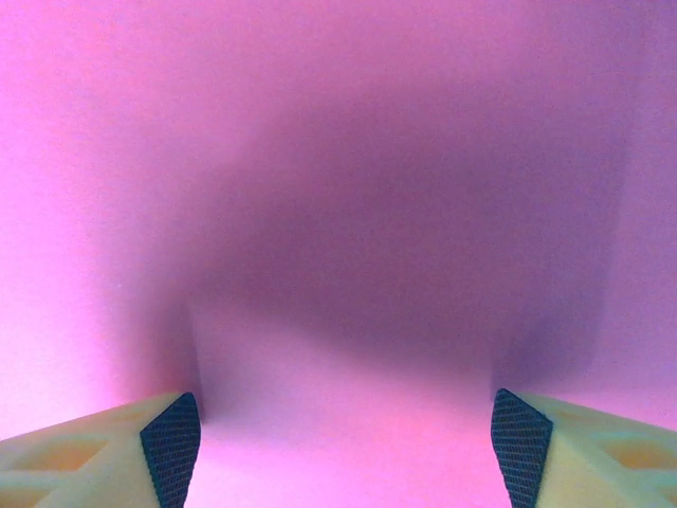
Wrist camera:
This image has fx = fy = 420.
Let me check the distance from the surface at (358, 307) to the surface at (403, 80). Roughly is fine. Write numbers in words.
Two inches.
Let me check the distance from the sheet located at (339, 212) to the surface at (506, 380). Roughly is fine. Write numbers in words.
Two inches.
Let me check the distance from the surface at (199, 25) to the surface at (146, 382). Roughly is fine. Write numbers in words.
Three inches.
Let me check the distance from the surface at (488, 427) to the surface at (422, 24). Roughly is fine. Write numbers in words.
Four inches.
